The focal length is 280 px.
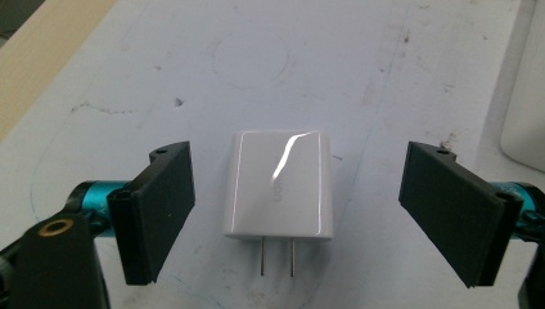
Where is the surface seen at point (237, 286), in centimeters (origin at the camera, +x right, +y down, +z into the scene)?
(-1.7, 6.3, 13.2)

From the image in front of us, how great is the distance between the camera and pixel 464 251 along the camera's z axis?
0.242 ft

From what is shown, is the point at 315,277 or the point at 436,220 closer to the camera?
the point at 436,220

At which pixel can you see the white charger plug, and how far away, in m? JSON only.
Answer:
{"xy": [278, 186], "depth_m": 0.121}

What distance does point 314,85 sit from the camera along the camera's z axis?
171mm

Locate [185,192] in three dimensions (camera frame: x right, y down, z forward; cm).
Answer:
(-3.1, 1.4, 10.0)

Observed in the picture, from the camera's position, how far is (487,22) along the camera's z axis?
0.587 ft

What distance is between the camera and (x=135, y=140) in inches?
6.50

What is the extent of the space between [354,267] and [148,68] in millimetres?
172

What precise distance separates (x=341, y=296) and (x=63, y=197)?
0.515 ft

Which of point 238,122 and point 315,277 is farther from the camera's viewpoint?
point 238,122

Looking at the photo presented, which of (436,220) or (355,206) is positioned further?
(355,206)

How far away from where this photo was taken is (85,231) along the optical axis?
6.1cm

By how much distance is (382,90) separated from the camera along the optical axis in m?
0.17

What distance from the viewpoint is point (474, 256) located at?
0.07 meters

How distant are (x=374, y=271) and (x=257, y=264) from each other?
0.182ft

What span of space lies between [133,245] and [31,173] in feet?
0.47

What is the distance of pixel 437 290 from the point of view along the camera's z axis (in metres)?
0.13
